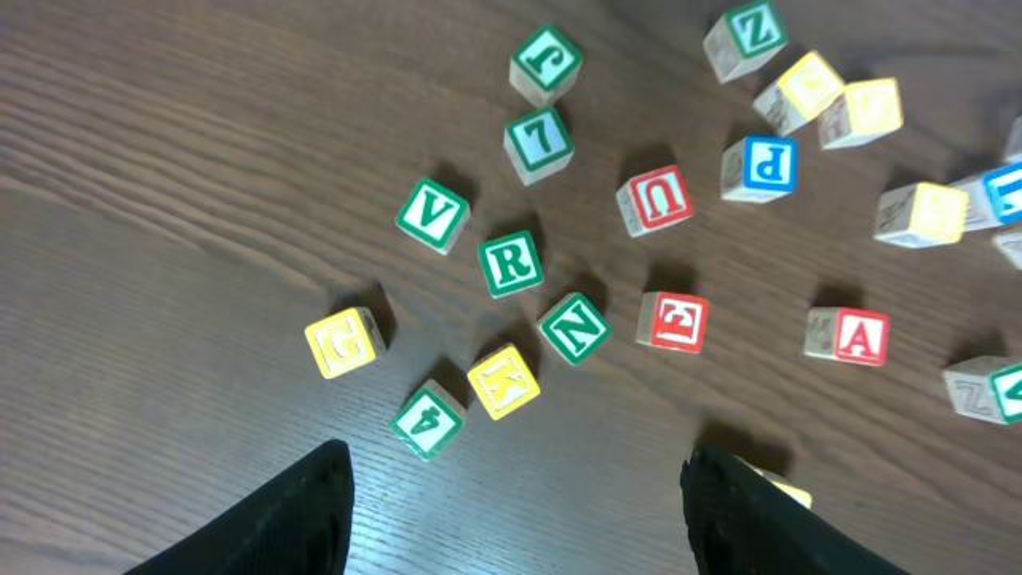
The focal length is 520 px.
Which vertical rule-of-thirds line is the yellow block at (810, 82) nearer to: left or right? Answer: Right.
Going left to right through the image, is the yellow cube at (345, 342) the first of the yellow cube at (345, 342) and the yellow block at (810, 82) you would count? Answer: Yes.
To crop the yellow cube at (345, 342) out of the photo while keeping the yellow block at (810, 82), which edge should you trim from: bottom or top? Answer: Bottom.
If you kept only the pixel columns with index below width / 2, would the yellow cube at (345, 342) still be visible? Answer: Yes.
With y pointing up, when moving the mouse from the yellow cube at (345, 342) to the yellow block at (810, 82), is the vertical offset positive or negative? Answer: Positive.
